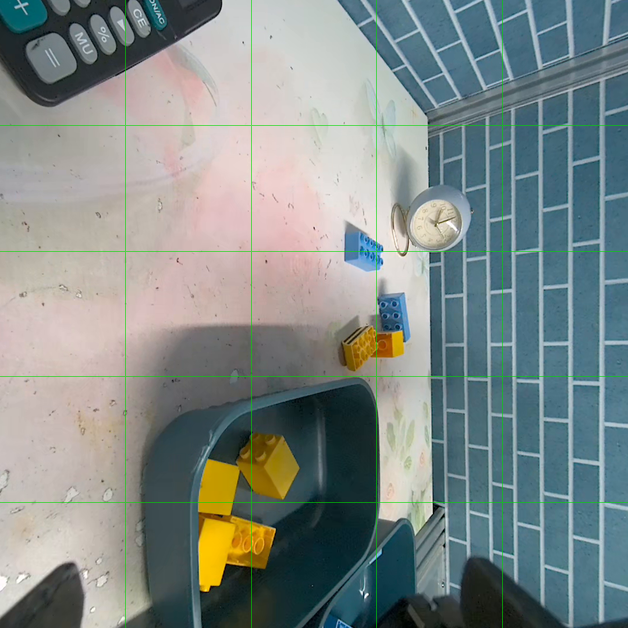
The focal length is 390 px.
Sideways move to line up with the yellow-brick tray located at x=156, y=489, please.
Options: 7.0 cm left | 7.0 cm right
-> 7.0 cm left
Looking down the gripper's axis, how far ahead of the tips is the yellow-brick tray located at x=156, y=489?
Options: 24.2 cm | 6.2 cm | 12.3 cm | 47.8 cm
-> 12.3 cm
